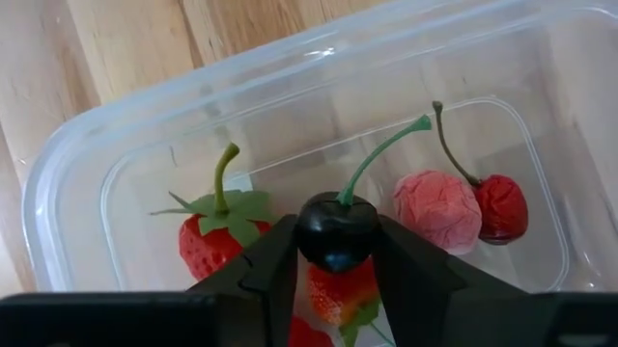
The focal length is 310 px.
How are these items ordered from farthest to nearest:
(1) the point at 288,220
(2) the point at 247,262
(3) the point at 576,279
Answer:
(3) the point at 576,279 → (1) the point at 288,220 → (2) the point at 247,262

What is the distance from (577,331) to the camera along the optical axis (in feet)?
0.122

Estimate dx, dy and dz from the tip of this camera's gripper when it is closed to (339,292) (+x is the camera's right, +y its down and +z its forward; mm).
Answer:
(-1, 20, -3)

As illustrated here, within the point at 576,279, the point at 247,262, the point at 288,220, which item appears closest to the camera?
the point at 247,262

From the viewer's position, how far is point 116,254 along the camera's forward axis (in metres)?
0.129

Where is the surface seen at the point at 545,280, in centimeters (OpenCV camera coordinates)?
(9.2, 4.1, 12.1)

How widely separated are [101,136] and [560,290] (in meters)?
0.197

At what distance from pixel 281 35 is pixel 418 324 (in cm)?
11.4

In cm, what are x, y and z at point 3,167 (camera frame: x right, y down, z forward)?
(-13.1, -0.4, 13.2)

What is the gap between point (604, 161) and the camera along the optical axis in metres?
0.121

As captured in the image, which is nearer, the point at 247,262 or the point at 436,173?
the point at 247,262

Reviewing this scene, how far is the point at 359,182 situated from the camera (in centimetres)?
12.4

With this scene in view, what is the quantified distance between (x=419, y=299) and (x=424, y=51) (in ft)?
0.318

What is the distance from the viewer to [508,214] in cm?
10.8

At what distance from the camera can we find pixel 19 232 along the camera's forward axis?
0.131 metres

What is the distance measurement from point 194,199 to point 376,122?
7.9 cm

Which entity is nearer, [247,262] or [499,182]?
[247,262]

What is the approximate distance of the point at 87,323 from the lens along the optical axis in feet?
0.117

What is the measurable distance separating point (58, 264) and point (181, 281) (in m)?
0.053

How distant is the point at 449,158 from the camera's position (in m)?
0.123

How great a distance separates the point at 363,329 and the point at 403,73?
101 mm

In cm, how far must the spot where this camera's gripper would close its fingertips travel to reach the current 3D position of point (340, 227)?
2.1

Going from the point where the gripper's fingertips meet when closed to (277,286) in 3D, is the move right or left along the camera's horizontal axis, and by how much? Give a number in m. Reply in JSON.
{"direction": "left", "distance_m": 0.017}

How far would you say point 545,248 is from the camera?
12.1cm

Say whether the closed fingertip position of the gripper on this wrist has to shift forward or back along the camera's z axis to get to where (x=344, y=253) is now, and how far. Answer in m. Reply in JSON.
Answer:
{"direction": "back", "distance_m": 0.020}

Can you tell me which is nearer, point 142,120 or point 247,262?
point 247,262

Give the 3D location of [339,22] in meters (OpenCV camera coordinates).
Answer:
(0.011, -0.062, 0.126)
